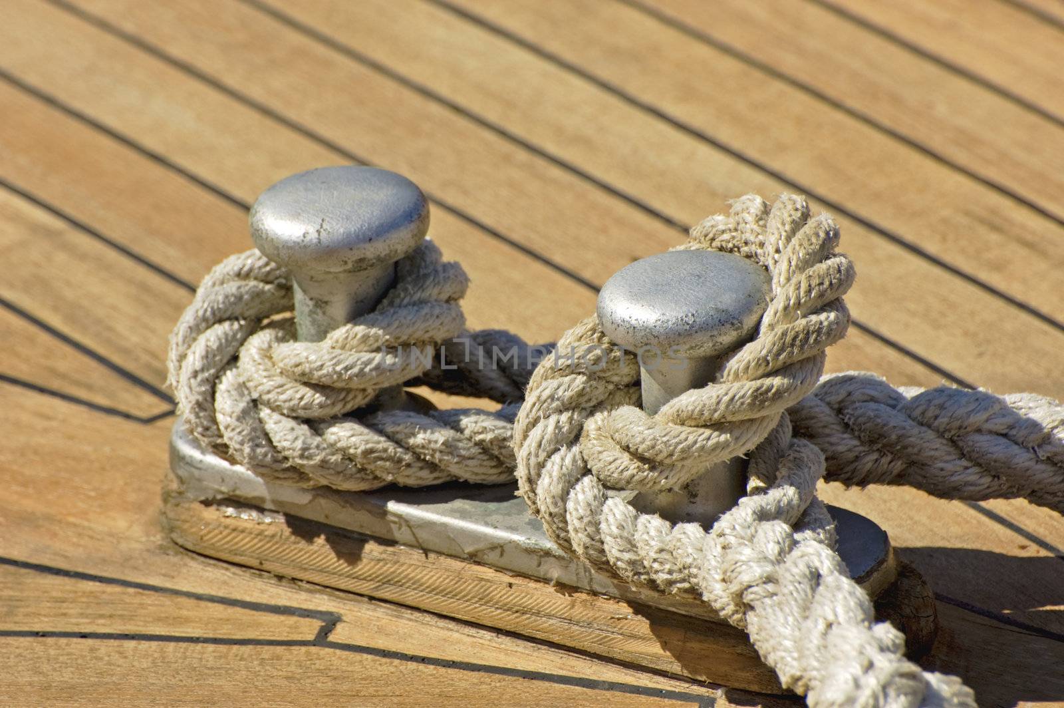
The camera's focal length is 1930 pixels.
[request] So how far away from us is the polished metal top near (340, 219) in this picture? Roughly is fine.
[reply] Around 906mm
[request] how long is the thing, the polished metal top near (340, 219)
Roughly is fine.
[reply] Around 83mm
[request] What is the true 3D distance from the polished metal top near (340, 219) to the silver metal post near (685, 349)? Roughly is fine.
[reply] Around 184mm
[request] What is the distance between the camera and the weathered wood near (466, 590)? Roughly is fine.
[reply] Around 937mm
